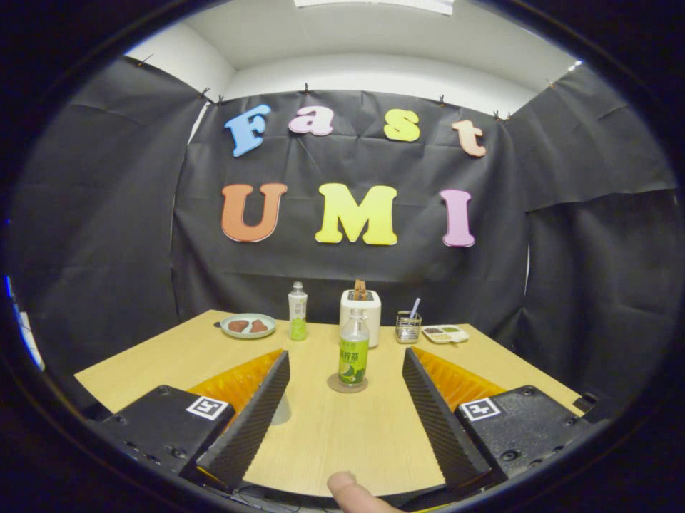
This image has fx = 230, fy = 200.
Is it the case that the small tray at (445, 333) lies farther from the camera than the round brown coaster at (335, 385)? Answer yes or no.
Yes.
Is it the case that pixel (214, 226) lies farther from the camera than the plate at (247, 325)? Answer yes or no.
Yes.
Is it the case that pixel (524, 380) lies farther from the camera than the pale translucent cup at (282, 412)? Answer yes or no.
Yes.
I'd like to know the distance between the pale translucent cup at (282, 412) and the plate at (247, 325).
Around 49.0 centimetres, point to point.
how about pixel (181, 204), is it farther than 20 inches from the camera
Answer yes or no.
Yes.
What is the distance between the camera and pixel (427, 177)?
97.7 centimetres from the camera.
